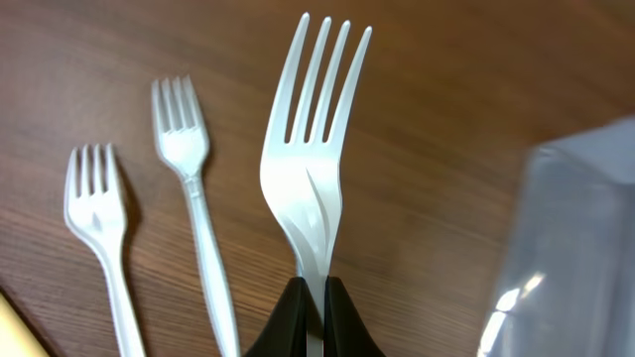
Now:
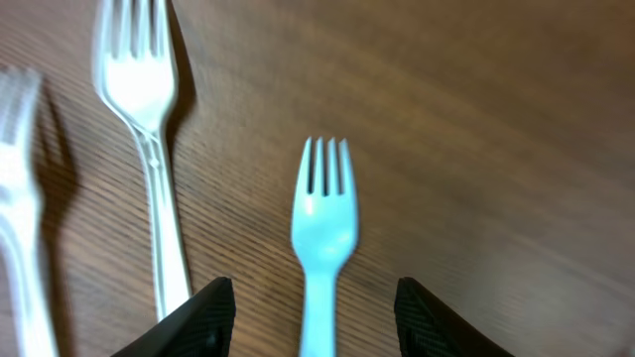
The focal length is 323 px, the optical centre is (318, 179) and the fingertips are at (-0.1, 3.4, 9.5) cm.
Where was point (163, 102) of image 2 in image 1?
[199, 155]
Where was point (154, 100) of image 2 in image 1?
[193, 155]
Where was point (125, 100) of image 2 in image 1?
[174, 157]
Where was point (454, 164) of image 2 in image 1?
[385, 177]
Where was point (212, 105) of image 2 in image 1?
[226, 156]
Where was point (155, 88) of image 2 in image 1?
[193, 147]
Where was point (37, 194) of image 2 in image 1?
[120, 223]
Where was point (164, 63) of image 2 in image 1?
[198, 132]
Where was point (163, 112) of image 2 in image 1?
[200, 161]
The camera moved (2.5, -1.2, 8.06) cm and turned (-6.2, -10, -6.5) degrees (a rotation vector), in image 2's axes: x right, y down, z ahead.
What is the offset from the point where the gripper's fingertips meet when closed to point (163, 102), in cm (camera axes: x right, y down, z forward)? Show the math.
Same point in image 1: (199, 155)
Lens distortion: small
With the camera's turn undone = (199, 155) rotated by (6.2, 10, 6.5) degrees = (264, 111)
Parallax in x = 264 - 163 = 101 px
Pixels from centre = 264 - 318 = -54 px
Depth = (focal length * move right - pixels from centre * move ahead) / parallax = (323 * 2.5 - (-54) * 8.06) / 101 = (807.5 - (-435.24)) / 101 = 1242.74 / 101 = 12.3 cm
Right of the camera = (x - centre x) * depth / focal length = (163 - 318) * 12.3 / 323 = -5.9 cm
Down from the camera = (y - centre y) * depth / focal length = (102 - 179) * 12.3 / 323 = -2.9 cm
Offset = (right, down, depth) - fingertips = (-5.9, -2.9, 12.3) - (-0.1, 3.4, 9.5) = (-5.8, -6.3, 2.8) cm
Between the fingers? no
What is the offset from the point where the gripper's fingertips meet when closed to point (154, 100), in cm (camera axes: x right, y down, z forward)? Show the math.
Same point in image 1: (193, 155)
Lens distortion: small
With the camera's turn undone = (193, 155) rotated by (6.2, 10, 6.5) degrees = (258, 111)
Parallax in x = 258 - 154 = 104 px
Pixels from centre = 258 - 318 = -60 px
Depth = (focal length * move right - pixels from centre * move ahead) / parallax = (323 * 2.5 - (-60) * 8.06) / 104 = (807.5 - (-483.6)) / 104 = 1291.1 / 104 = 12.4 cm
Right of the camera = (x - centre x) * depth / focal length = (154 - 318) * 12.4 / 323 = -6.3 cm
Down from the camera = (y - centre y) * depth / focal length = (100 - 179) * 12.4 / 323 = -3.0 cm
Offset = (right, down, depth) - fingertips = (-6.3, -3.0, 12.4) - (-0.1, 3.4, 9.5) = (-6.2, -6.4, 2.9) cm
Between the fingers? no
